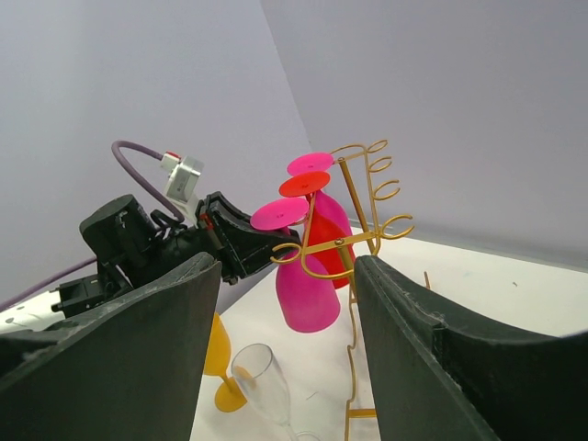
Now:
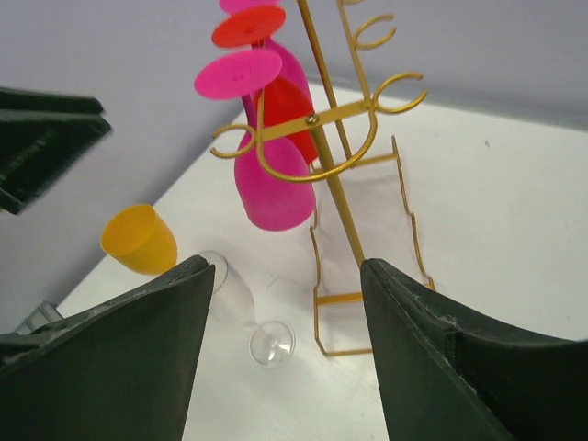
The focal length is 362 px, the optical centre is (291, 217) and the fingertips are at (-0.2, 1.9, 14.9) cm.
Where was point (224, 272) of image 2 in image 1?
[267, 360]
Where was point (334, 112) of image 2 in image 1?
[353, 237]
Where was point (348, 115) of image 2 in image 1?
[362, 240]
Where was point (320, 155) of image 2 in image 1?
[344, 266]
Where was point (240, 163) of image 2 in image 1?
[281, 272]
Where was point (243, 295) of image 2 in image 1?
[282, 387]
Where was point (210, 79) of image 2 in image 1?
[262, 217]
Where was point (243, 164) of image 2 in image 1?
[284, 275]
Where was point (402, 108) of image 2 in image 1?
[397, 236]
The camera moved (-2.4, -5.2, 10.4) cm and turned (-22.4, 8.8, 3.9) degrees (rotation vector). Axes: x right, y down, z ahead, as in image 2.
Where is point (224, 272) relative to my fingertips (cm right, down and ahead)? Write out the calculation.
Match in image 1: (267, 360)
Lens distortion: small
Corrected for the turn = (267, 360) rotated by (22.4, -8.8, -3.9) degrees = (218, 216)
Parallax in y = 216 - 272 = -56 px
Pixels from centre = 216 - 217 = -1 px
Depth = (focal length * move down - pixels from centre * move ahead) / parallax = (362 * (-5.2) - (-1) * 10.4) / (-56) = (-1882.4 - (-10.4)) / (-56) = -1872 / (-56) = 33.4 cm
Right of the camera = (x - centre x) * depth / focal length = (224 - 291) * 33.4 / 362 = -6.2 cm
Down from the camera = (y - centre y) * depth / focal length = (272 - 217) * 33.4 / 362 = 5.1 cm
From the fingertips = (right, down, depth) - fingertips = (-6.2, 5.1, 33.4) - (-0.2, 1.9, 14.9) = (-6.0, 3.2, 18.5) cm
Would the fingertips close on that exact spot? no
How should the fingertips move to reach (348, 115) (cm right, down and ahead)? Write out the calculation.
Match in image 1: (362, 240)
Lens distortion: small
Corrected for the turn = (362, 240) rotated by (22.4, -8.8, -3.9) degrees = (304, 92)
Parallax in x = 304 - 348 = -44 px
Pixels from centre = 304 - 291 = 13 px
Depth = (focal length * move right - pixels from centre * move ahead) / parallax = (362 * (-2.4) - 13 * 10.4) / (-44) = (-868.8 - 135.2) / (-44) = -1004 / (-44) = 22.8 cm
Right of the camera = (x - centre x) * depth / focal length = (348 - 291) * 22.8 / 362 = 3.6 cm
Down from the camera = (y - centre y) * depth / focal length = (115 - 217) * 22.8 / 362 = -6.4 cm
From the fingertips = (right, down, depth) - fingertips = (3.6, -6.4, 22.8) - (-0.2, 1.9, 14.9) = (3.8, -8.3, 7.9) cm
Would the fingertips close on that exact spot? no
